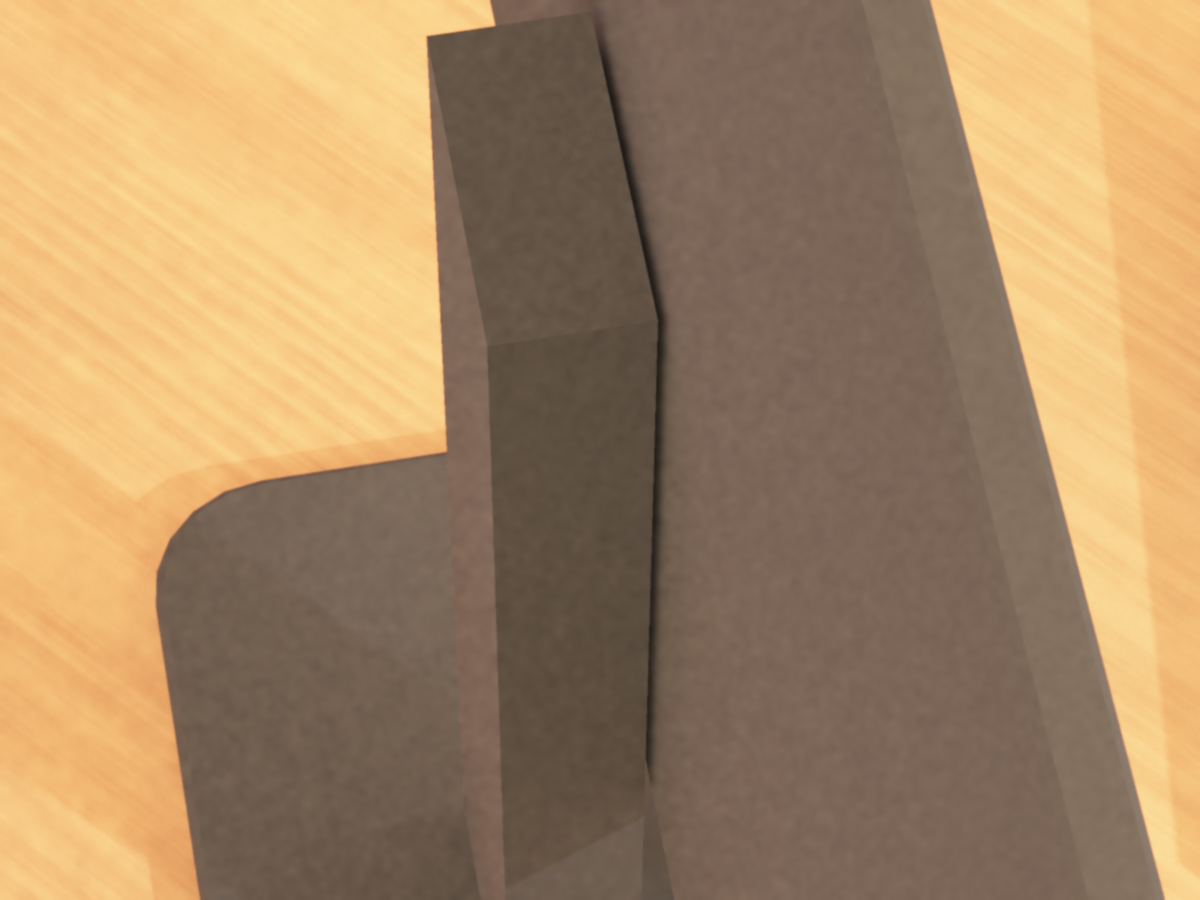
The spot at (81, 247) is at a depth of 102 cm.
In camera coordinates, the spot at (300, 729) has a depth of 95 cm.
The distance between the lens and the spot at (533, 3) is 82 cm.
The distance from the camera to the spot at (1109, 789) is 43 cm.
